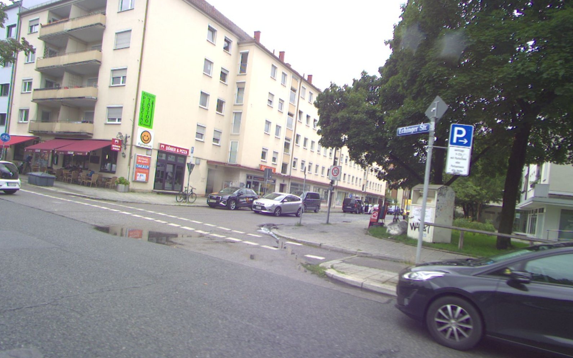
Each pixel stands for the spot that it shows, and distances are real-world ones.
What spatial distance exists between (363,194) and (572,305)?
6418 cm

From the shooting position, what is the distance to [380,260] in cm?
974

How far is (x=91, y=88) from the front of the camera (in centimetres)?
2787

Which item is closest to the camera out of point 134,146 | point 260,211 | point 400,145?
point 400,145

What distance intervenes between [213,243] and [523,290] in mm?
7496

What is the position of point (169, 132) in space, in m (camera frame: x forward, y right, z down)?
(27.95, -9.07, -3.49)

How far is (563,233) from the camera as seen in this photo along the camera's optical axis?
22.0 meters

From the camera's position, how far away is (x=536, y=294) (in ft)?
12.6

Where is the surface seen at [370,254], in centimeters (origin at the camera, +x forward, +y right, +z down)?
(1026, 243, 210)

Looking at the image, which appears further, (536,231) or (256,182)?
(256,182)

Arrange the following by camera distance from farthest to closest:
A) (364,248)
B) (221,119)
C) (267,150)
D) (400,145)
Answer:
(267,150) → (221,119) → (400,145) → (364,248)

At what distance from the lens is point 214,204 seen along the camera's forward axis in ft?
74.1

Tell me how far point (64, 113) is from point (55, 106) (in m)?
3.14

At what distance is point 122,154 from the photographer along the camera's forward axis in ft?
85.5

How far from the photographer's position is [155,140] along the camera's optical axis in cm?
2691

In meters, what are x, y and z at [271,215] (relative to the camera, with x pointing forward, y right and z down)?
(21.88, -0.93, 2.18)

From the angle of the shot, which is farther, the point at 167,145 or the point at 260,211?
the point at 167,145

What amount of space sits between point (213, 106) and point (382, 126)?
1885 cm

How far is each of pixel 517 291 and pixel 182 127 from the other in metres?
27.9

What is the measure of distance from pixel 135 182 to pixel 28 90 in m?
18.2

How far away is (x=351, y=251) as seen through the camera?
34.7 feet

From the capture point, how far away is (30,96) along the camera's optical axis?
110ft

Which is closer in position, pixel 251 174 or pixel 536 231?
pixel 536 231
